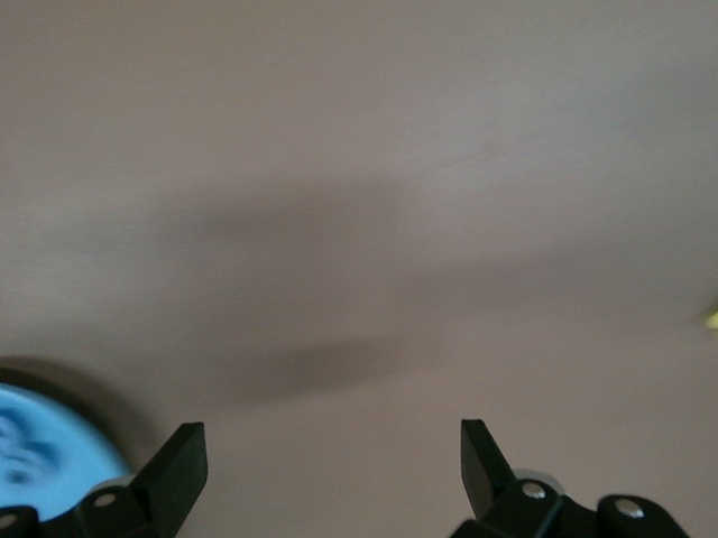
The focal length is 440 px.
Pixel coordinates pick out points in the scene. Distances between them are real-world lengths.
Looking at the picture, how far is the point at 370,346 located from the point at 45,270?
20.5 centimetres

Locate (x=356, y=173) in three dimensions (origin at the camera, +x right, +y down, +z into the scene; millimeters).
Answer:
(-3, -56, 250)

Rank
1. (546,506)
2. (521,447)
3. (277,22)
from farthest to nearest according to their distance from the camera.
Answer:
(521,447) > (277,22) > (546,506)

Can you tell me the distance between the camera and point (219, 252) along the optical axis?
10.26 inches

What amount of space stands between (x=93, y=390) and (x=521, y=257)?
28.3cm

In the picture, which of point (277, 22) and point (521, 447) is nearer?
point (277, 22)

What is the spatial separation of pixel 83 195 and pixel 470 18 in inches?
9.56

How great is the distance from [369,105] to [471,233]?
0.094 m

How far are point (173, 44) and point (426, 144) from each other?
0.495ft

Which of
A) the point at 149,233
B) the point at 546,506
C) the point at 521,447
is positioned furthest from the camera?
the point at 521,447

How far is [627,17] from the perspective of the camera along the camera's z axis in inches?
9.15

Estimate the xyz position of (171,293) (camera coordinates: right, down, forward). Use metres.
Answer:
(-0.117, 0.014, 0.266)

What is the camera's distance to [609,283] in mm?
262

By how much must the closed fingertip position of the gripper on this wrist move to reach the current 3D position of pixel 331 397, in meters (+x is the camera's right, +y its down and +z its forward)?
(-0.008, 0.021, 0.114)

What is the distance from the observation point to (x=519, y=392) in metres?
0.276

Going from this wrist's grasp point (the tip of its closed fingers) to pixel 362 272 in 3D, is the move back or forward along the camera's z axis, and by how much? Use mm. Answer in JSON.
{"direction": "forward", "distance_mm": 98}

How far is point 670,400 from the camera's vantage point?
27.6 cm

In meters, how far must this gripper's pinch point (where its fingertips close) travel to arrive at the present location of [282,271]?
0.121

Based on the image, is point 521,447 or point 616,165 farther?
point 521,447

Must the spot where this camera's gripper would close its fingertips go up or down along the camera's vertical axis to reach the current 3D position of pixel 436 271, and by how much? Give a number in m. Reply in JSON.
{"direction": "up", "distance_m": 0.059}

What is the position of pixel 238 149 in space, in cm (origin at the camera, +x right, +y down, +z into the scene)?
(-7.1, -7.0, 24.8)

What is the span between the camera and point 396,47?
0.237 m

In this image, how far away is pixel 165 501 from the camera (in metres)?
0.119

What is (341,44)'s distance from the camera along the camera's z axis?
237mm

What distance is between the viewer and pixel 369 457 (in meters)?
0.287

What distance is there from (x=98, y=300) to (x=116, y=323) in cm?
1.7

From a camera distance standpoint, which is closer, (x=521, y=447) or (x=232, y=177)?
(x=232, y=177)
